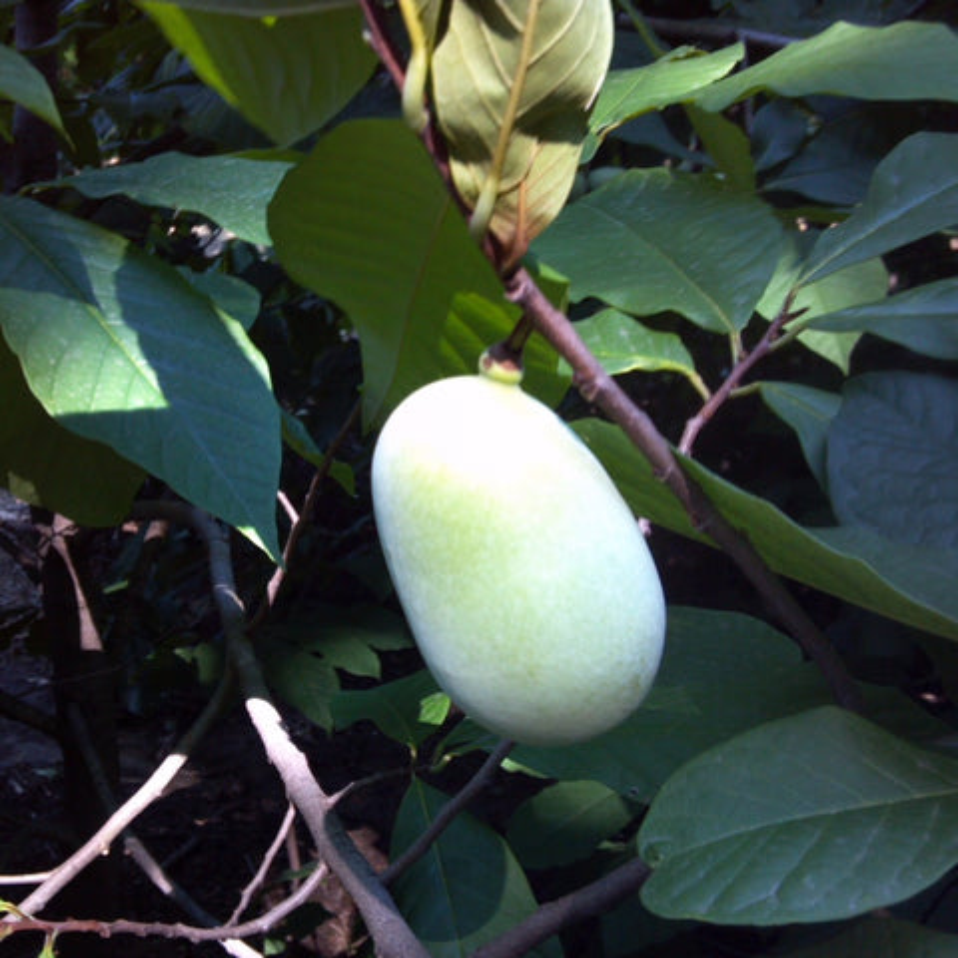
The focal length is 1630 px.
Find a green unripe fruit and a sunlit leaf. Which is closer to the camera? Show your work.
Green unripe fruit: at (517, 561), depth ≈ 38.9 cm
Sunlit leaf: at (382, 252), depth ≈ 45.5 cm
Compare the depths: 38.9 < 45.5
Closer: green unripe fruit
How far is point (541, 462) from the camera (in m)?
0.399
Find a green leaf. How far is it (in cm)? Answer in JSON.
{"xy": [705, 703], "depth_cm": 54.9}
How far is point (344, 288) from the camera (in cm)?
46.0
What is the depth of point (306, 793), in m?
0.579
